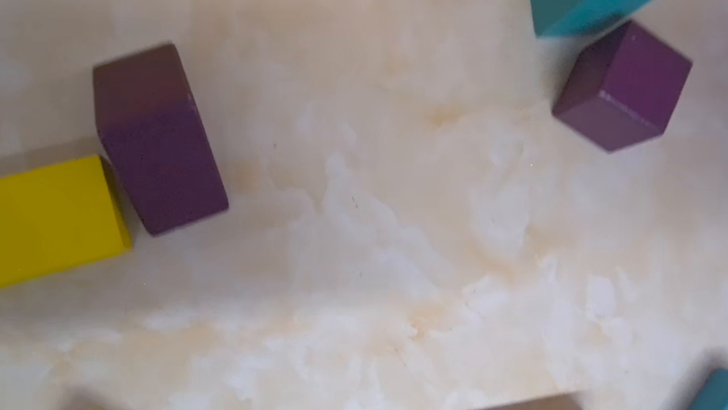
For someone facing the camera, would it be right to tell them the purple block at (149, 123) is on their right compared to the short yellow bar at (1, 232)?
no

Say someone nudges the purple block at (149, 123) straight away from the middle of the picture. Would it slide left or right?
left

Trimming the image upward from its lower edge, which of the purple block at (149, 123) or the short yellow bar is the last to be trimmed off?
the purple block

Sweeping a ruler's edge bottom-to-top across the picture, which object does it meet first, the purple block at (149, 123) or the short yellow bar?
the short yellow bar

To back away from the short yellow bar, should the gripper move toward the right or left side of the image?
right

